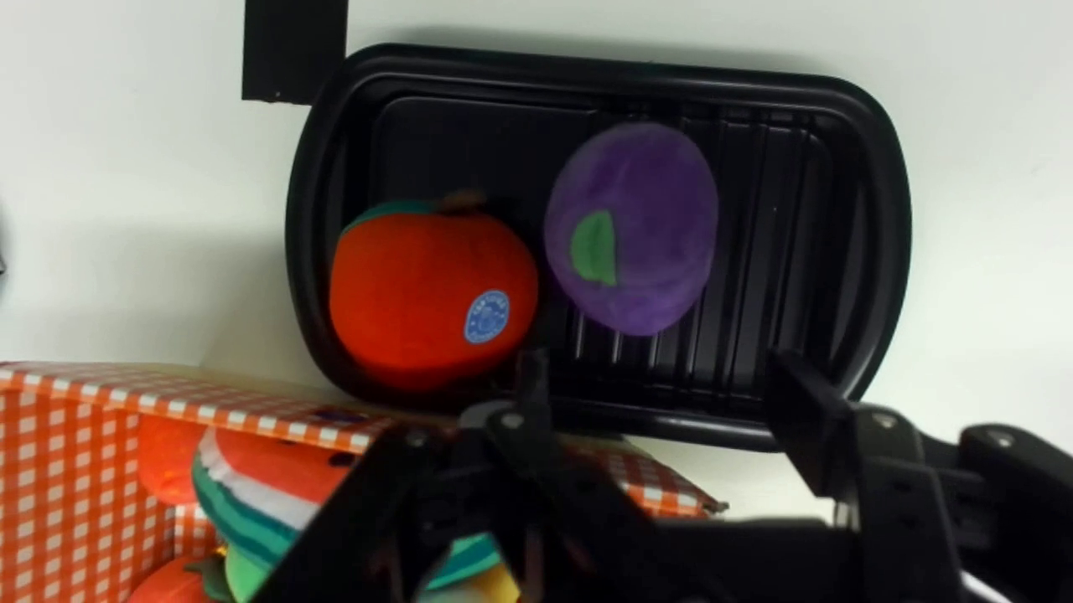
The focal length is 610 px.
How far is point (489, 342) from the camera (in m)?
0.241
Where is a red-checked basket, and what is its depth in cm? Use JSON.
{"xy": [59, 468], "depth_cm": 24.3}
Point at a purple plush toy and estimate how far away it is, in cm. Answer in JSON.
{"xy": [633, 225], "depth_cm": 22.2}
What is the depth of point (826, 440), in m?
0.130
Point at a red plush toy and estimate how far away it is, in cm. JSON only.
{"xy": [432, 296], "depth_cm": 22.4}
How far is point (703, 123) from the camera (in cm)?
26.7
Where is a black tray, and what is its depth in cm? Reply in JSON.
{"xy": [889, 208], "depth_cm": 24.1}
